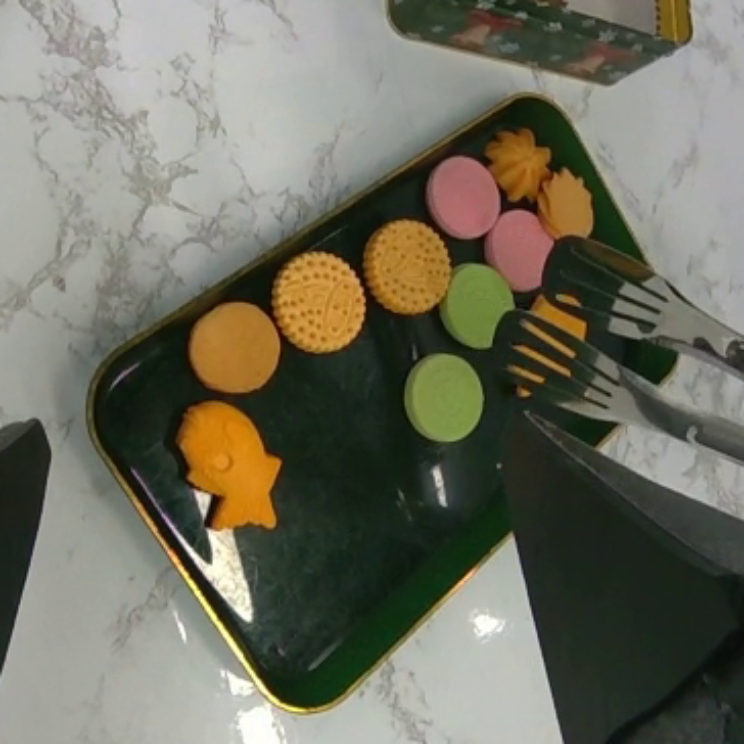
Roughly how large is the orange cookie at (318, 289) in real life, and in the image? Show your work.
Real span ≈ 4.7 cm
Opposite edges: (318, 252), (318, 352)
Span in pixels = 352 − 252 = 100 px
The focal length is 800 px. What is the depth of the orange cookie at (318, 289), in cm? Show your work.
Distance from the camera = focal length × real span / span in pixels = 800 × 4.7 / 100 = 37.6 cm
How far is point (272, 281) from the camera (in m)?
0.379
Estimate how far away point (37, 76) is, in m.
0.352
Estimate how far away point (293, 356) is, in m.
0.380
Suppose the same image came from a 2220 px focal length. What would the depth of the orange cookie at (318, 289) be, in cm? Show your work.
Distance from the camera = focal length × real span / span in pixels = 2220 × 4.7 / 100 = 104.3 cm
